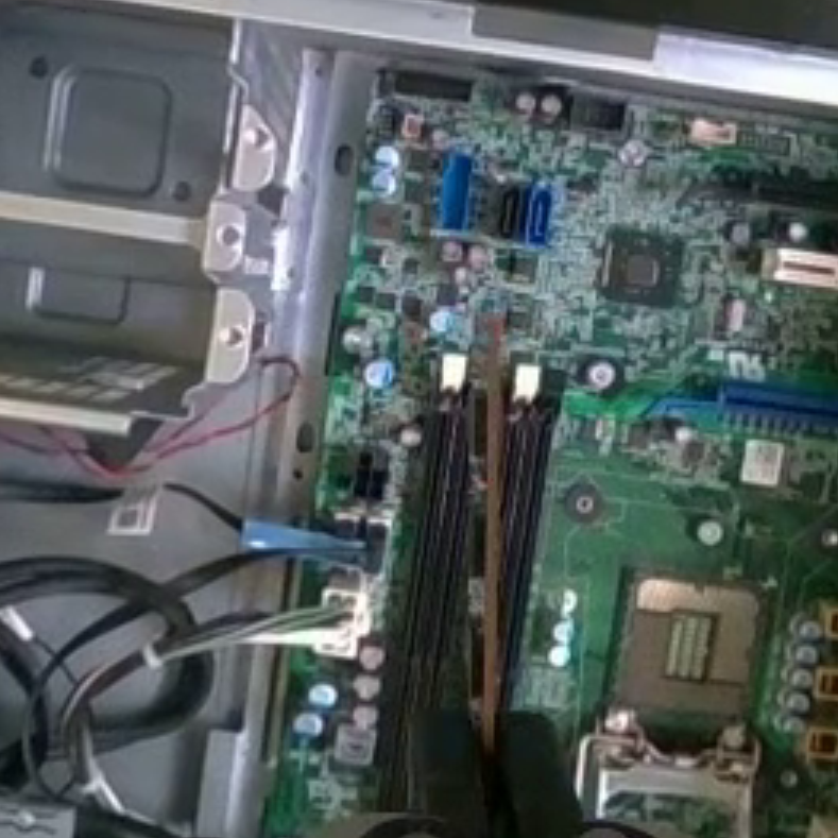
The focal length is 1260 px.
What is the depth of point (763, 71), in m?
0.22
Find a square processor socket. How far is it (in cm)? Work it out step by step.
Location: (686, 661)
Endpoints: (680, 716), (695, 583)
Size in pixels = √((695 − 680)² + (716 − 583)²) = 134 px
Actual size ≈ 4.1 cm
Depth = focal length × actual size ÷ size in pixels = 1260 × 4.1 ÷ 134 = 38.6 cm
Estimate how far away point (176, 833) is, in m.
0.39
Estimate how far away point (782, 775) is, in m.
0.38
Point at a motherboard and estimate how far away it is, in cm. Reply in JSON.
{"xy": [820, 368], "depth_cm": 37.4}
